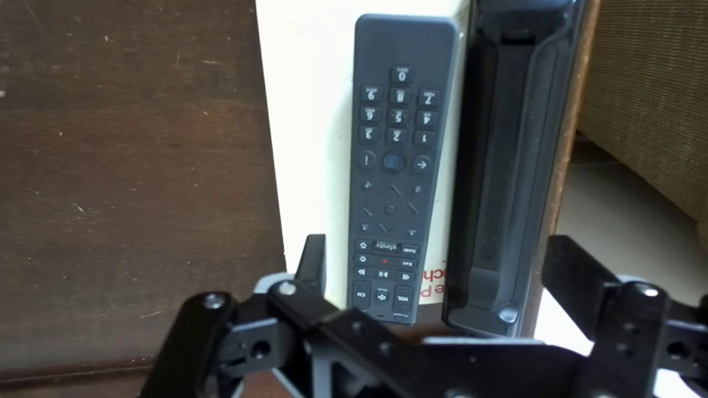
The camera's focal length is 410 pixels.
Q1. Can you see whether point x=534, y=371 or the white booklet at x=307, y=137 is farther from the camera?
Options: the white booklet at x=307, y=137 | point x=534, y=371
A1. the white booklet at x=307, y=137

Q2. From this vantage point, how far off is the thicker black bar at x=506, y=165?
Options: 298 mm | 201 mm
A2. 201 mm

Q3. Give the 3D distance separating the thicker black bar at x=506, y=165 and the white booklet at x=307, y=137.
Options: 62 mm | 105 mm
A3. 105 mm

Q4. Give an estimate of the distance between point x=319, y=302 and the black remote control at x=390, y=160.
Options: 73 mm | 108 mm
A4. 108 mm

Q5. What depth would a depth sensor at the camera report for the black remote control at x=390, y=160?
Options: 142 mm | 412 mm | 288 mm | 202 mm
A5. 202 mm

Q6. From where this photo was taken, how far away is point x=319, y=302?
Options: 208 mm | 108 mm
A6. 108 mm

Q7. If I'm looking through this camera, how far away is point x=41, y=187?
Options: 936 mm | 221 mm | 108 mm | 455 mm
A7. 221 mm

